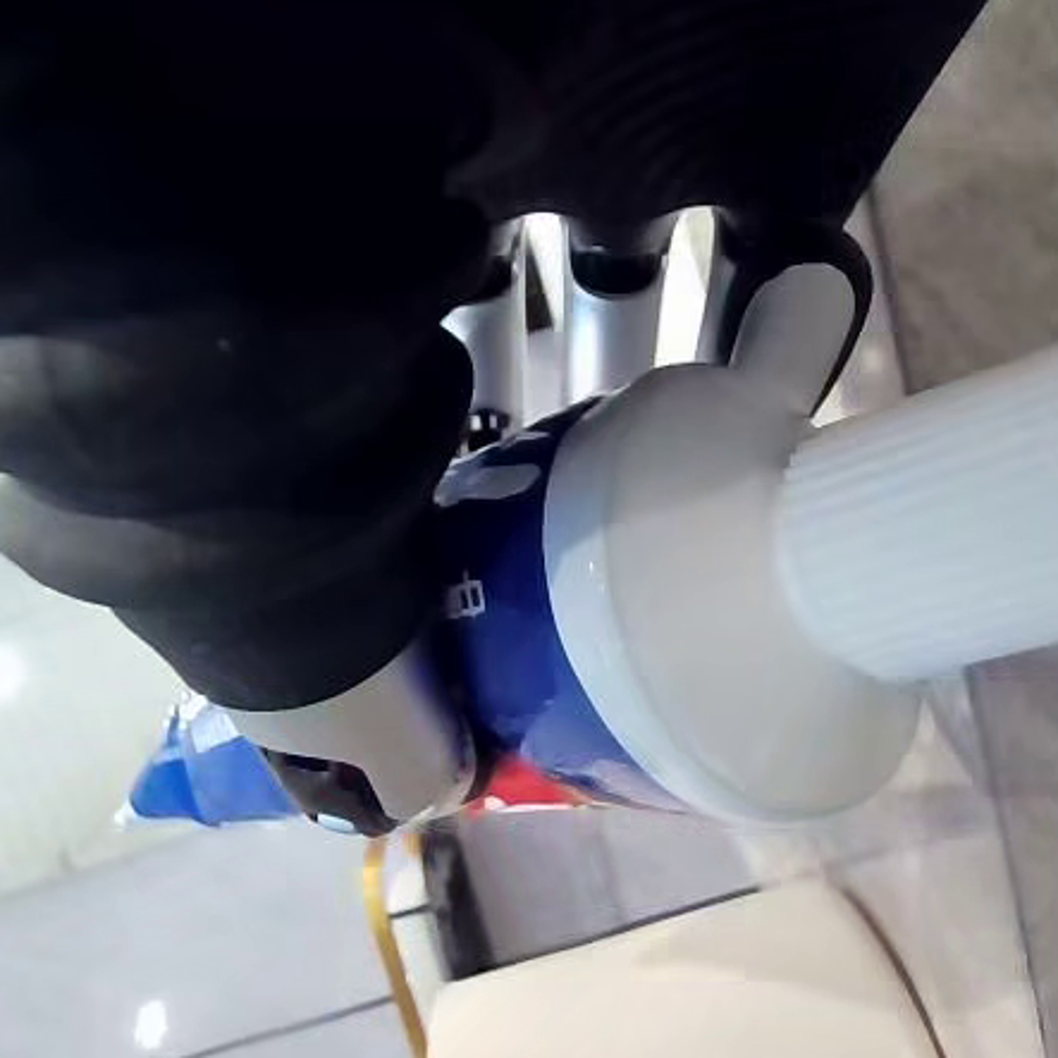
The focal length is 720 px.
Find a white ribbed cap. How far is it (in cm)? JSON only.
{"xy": [1040, 502], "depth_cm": 6.2}
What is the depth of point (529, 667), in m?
0.082
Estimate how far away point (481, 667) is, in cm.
8.7
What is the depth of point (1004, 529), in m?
0.063
